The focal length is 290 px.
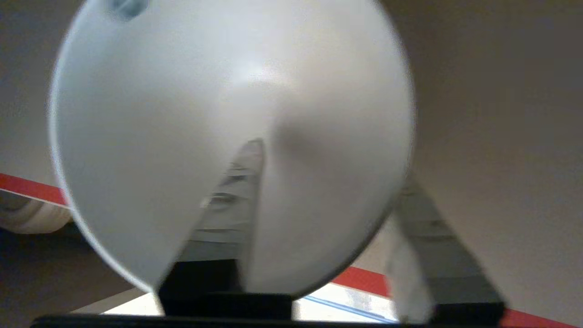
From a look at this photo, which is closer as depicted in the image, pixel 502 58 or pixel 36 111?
pixel 502 58

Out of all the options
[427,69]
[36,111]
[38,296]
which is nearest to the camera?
[427,69]

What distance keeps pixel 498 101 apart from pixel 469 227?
0.065m

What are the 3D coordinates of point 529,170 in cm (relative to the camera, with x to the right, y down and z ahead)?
(11.3, 0.3, 13.8)

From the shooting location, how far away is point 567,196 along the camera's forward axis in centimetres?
13.3

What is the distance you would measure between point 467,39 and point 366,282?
138 millimetres

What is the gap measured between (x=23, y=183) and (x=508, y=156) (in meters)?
0.285

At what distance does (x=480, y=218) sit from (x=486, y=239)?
1.0cm

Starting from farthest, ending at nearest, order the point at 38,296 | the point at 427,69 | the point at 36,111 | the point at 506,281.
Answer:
the point at 38,296 → the point at 36,111 → the point at 427,69 → the point at 506,281

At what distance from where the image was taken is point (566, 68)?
0.142 meters

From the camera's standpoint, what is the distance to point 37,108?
0.634ft

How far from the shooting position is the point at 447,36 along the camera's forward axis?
0.155 metres

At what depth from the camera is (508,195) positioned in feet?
0.454

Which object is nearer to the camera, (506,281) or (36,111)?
(506,281)

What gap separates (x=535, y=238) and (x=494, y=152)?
0.043m

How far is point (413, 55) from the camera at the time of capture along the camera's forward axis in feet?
0.514

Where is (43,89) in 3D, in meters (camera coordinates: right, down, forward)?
(-0.168, -0.051, 0.195)

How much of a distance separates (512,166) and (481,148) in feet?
0.053

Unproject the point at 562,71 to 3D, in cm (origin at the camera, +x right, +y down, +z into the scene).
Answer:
(13.3, -4.6, 14.2)

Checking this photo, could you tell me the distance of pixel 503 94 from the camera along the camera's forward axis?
0.478 feet

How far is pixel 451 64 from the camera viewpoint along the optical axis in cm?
15.2

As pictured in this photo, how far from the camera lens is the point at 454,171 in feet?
0.475

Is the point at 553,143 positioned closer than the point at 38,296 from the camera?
Yes
